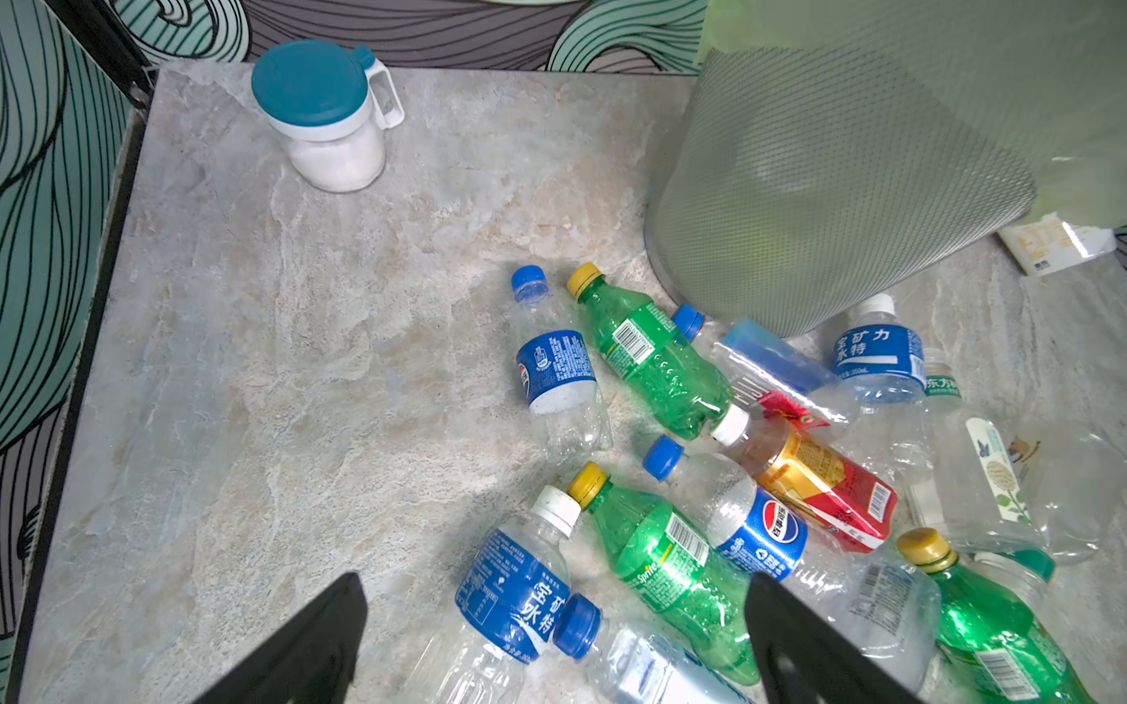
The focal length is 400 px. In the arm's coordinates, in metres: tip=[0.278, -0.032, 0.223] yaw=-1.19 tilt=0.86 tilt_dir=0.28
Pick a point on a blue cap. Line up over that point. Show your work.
Blue cap: at (581, 617)
Where the gripper would land: (522, 557)
Offset right in the image ≈ 0.039 m
Offset up in the image ≈ -0.034 m
Image right, in the arm's axes = (cos(yaw), sin(yaw)) = (cos(-1.19), sin(-1.19)) = (0.372, -0.928)
Image up, in the arm's axes = (-sin(yaw), cos(yaw)) = (0.928, 0.372)
Move = offset right × image right + offset up × image up = 0.039 × (0.372, -0.928) + (-0.034) × (0.928, 0.372) = (-0.017, -0.049) m
Target = tip + move = (0.278, -0.032) + (-0.017, -0.049) = (0.261, -0.081) m
Distance to move = √((-0.017)² + (-0.049)²) = 0.052 m
Lined up already (within 0.02 m)? 0.052 ≥ 0.02, so no
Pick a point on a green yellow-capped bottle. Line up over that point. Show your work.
Green yellow-capped bottle: at (999, 649)
Where the gripper would land: (522, 557)
Offset right in the image ≈ 0.328 m
Offset up in the image ≈ -0.059 m
Image right, in the arm's axes = (cos(yaw), sin(yaw)) = (cos(-1.19), sin(-1.19)) = (0.372, -0.928)
Image up, in the arm's axes = (-sin(yaw), cos(yaw)) = (0.928, 0.372)
Move = offset right × image right + offset up × image up = 0.328 × (0.372, -0.928) + (-0.059) × (0.928, 0.372) = (0.067, -0.326) m
Target = tip + move = (0.278, -0.032) + (0.067, -0.326) = (0.345, -0.358) m
Distance to move = √(0.067² + (-0.326)²) = 0.333 m
Lined up already (within 0.02 m)? 0.333 ≥ 0.02, so no
